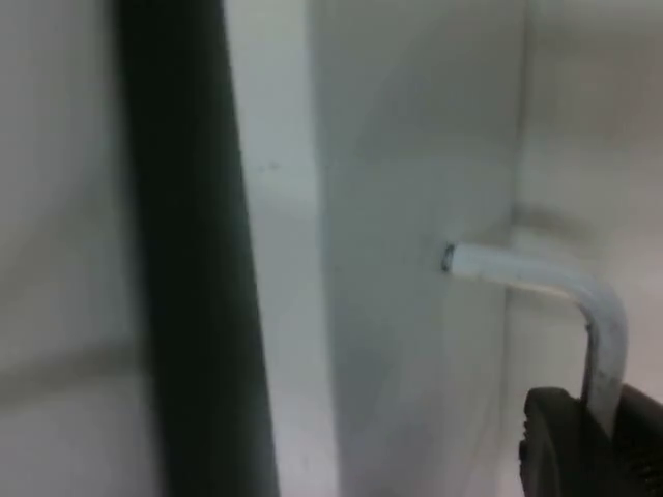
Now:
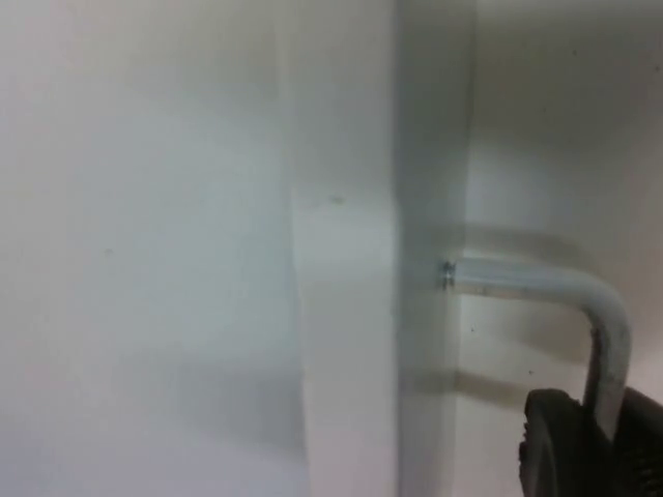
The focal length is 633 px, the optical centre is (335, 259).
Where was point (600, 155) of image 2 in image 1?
out of view
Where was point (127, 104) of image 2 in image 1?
out of view
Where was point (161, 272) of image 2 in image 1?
out of view
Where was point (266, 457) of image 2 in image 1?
out of view
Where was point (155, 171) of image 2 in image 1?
out of view
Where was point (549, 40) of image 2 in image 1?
out of view
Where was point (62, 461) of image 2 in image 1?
out of view
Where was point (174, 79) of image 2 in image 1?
out of view
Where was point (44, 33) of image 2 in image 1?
out of view
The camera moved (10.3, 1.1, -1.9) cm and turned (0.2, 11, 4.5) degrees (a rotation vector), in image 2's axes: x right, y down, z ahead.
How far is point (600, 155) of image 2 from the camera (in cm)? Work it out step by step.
Match in image 1: out of view, so can't triangulate
Estimated depth ≈ 11.0 cm
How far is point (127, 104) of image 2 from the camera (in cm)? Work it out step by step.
Match in image 1: out of view, so can't triangulate
Estimated depth ≈ 14.4 cm
